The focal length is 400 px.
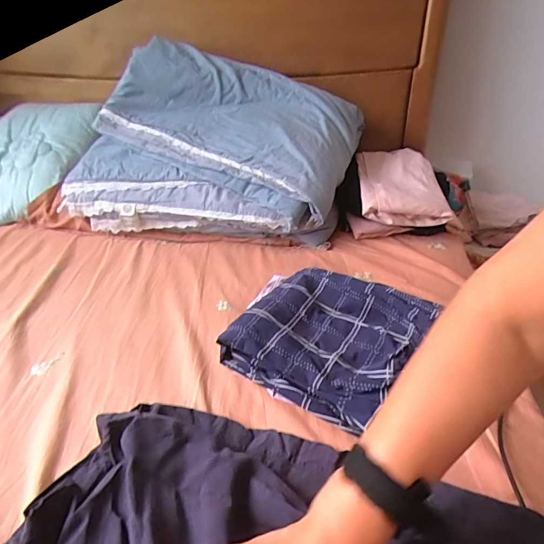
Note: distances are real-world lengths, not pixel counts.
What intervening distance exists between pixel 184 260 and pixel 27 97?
743 mm

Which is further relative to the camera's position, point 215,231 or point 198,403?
point 215,231

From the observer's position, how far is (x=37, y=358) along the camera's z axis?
1.888 ft

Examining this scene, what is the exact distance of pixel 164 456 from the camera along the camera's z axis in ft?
1.332

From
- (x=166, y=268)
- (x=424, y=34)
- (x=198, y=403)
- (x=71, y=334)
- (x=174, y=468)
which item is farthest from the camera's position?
(x=424, y=34)

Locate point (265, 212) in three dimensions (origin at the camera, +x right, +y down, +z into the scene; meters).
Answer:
(-0.013, -0.115, 0.777)

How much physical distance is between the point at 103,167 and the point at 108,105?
0.138 metres

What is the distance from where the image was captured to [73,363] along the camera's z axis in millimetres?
555

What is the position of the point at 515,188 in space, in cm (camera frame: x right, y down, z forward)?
(73.9, -25.4, 121.6)

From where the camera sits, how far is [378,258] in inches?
30.25

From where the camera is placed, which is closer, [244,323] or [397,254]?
[244,323]

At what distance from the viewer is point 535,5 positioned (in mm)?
1076

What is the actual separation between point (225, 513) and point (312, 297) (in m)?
0.337

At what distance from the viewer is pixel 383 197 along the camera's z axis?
805 millimetres

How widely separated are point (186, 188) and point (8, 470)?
553mm

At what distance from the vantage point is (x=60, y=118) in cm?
95.6

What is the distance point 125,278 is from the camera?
0.727 meters

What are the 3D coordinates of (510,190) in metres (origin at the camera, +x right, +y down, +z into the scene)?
(0.727, -0.249, 1.219)

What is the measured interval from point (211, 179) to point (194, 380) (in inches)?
17.09

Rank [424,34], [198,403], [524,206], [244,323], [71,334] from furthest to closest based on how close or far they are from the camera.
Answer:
[524,206] > [424,34] > [71,334] > [244,323] > [198,403]

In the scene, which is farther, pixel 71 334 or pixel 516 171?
pixel 516 171

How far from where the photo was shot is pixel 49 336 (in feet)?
2.000

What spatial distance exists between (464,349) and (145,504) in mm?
307
